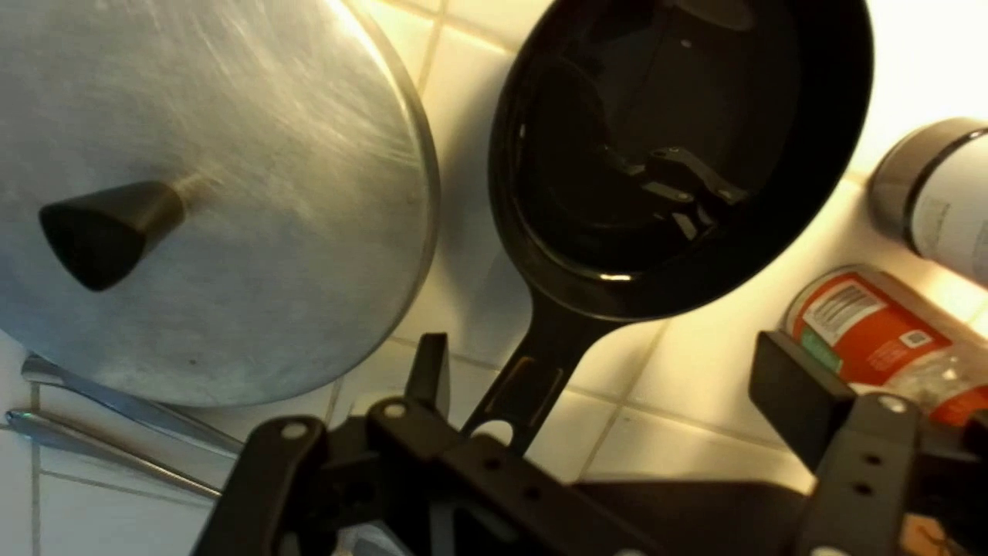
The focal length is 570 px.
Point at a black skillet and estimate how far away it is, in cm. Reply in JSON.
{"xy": [684, 105], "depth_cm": 16.7}
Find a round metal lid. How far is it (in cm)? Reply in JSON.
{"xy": [231, 99], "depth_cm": 14.9}
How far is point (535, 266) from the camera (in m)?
0.157
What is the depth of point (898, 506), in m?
0.081
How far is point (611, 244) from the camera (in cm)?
17.7
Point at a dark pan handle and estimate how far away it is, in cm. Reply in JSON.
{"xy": [564, 330], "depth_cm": 15.9}
